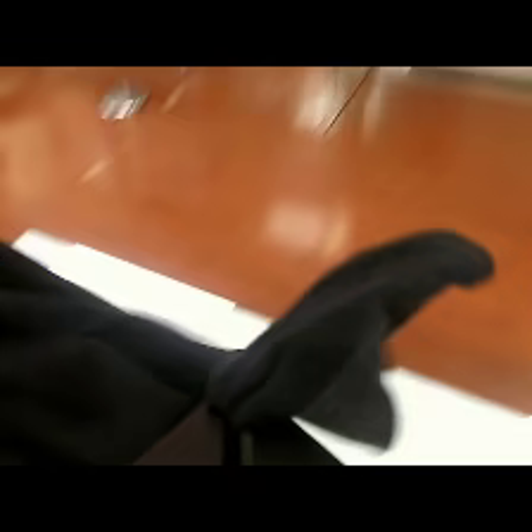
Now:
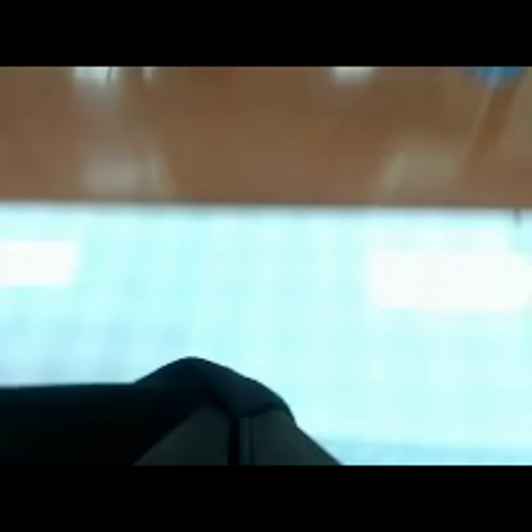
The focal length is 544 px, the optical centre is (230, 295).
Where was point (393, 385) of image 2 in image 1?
out of view
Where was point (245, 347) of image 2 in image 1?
out of view
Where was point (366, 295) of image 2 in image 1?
out of view
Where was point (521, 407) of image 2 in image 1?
out of view
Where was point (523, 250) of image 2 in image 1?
out of view
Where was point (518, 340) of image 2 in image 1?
out of view
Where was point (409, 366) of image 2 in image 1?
out of view
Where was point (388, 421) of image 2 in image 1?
out of view
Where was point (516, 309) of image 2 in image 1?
out of view
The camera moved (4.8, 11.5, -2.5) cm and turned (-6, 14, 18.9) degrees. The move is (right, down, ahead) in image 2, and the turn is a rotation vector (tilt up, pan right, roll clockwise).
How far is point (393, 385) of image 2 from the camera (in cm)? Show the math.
In image 1: out of view, so can't triangulate
Estimated depth ≈ 67.8 cm
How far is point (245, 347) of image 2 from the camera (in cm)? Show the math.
In image 1: out of view, so can't triangulate
Estimated depth ≈ 72.6 cm
